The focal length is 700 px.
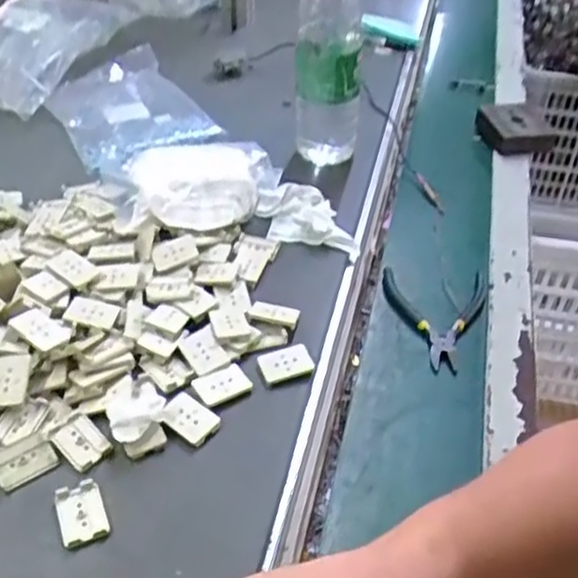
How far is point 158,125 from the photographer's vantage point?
0.766 m

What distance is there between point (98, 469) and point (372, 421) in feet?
0.660

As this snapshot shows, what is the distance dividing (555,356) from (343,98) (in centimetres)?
57.4

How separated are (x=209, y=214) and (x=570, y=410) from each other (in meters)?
0.740

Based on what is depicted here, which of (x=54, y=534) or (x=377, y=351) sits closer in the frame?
(x=54, y=534)

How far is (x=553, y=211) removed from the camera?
158.6 cm

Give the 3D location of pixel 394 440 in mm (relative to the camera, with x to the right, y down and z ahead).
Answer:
(77, 111, 508)

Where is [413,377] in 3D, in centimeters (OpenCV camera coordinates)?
(10.0, 7.2, 56.0)

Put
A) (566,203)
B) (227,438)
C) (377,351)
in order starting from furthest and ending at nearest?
(566,203) > (377,351) > (227,438)

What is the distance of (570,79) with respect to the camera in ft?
5.022

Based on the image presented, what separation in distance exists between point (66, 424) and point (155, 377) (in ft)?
0.235

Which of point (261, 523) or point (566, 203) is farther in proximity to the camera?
point (566, 203)

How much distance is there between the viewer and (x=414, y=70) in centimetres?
88.0

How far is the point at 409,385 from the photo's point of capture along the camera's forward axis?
1.809 ft

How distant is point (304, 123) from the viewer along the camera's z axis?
27.61 inches

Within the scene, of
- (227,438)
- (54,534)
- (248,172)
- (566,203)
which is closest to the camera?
(54,534)

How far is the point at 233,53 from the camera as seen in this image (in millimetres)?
864

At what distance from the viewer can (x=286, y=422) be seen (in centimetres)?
48.5

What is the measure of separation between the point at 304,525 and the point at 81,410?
0.168m

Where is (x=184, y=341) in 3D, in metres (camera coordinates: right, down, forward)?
(-0.078, 0.039, 0.517)

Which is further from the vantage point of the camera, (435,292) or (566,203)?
(566,203)

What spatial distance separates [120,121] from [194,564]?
52.0cm

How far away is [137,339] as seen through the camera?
0.513 meters
